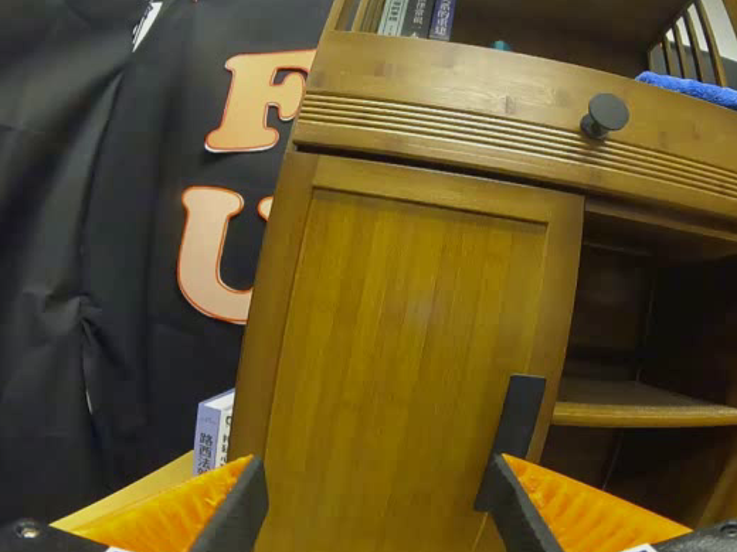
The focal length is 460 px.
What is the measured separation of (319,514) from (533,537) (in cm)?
35.7

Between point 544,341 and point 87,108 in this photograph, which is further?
point 87,108

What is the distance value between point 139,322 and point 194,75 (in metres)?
0.706

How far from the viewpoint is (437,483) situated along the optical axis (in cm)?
38.5

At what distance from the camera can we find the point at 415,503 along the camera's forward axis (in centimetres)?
38.6

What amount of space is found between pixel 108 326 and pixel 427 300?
872 millimetres

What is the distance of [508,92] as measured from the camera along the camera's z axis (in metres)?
0.388

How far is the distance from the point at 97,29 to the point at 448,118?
3.238 ft

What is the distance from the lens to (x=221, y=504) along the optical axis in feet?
0.386

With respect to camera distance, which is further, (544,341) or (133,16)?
(133,16)

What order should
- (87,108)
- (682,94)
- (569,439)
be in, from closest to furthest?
(682,94)
(569,439)
(87,108)

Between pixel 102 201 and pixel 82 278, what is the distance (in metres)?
0.213

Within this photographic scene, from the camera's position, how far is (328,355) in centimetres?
39.0

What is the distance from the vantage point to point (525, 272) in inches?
15.12

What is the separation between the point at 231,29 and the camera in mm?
980

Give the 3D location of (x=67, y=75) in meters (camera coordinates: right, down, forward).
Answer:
(-0.688, -0.491, 0.761)

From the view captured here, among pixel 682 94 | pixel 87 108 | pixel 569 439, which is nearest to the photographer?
pixel 682 94

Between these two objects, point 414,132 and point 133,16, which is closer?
point 414,132

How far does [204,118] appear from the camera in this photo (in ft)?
3.225

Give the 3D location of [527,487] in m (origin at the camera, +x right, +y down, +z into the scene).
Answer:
(0.052, 0.082, 0.130)

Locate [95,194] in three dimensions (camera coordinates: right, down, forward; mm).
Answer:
(-661, -208, 938)

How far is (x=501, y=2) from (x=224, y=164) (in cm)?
72.9

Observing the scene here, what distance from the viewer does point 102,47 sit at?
33.29 inches
